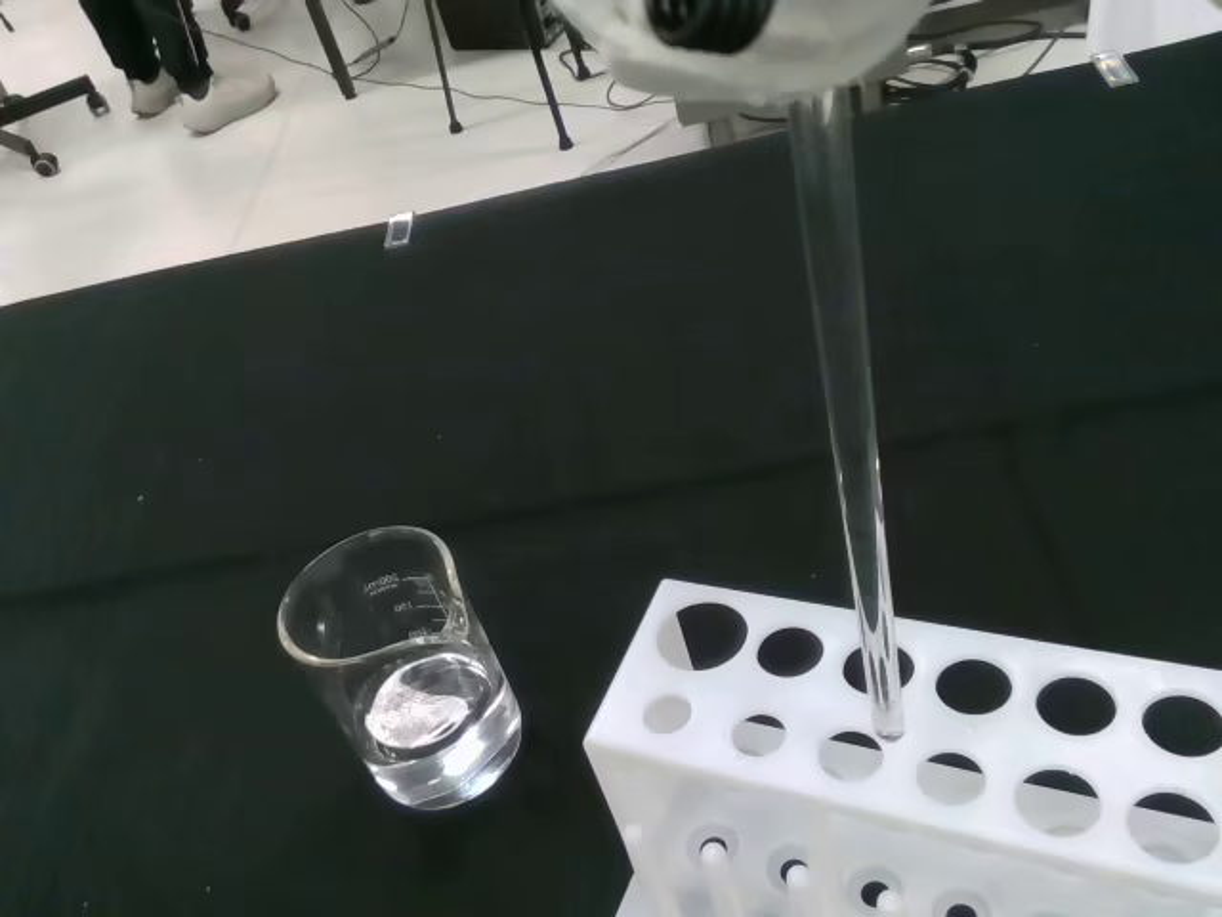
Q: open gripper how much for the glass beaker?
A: 6.3 centimeters
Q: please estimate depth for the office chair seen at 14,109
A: 325.7 centimeters
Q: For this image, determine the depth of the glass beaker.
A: 47.5 centimeters
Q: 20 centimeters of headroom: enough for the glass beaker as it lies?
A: yep
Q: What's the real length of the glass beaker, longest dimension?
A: 11.3 centimeters
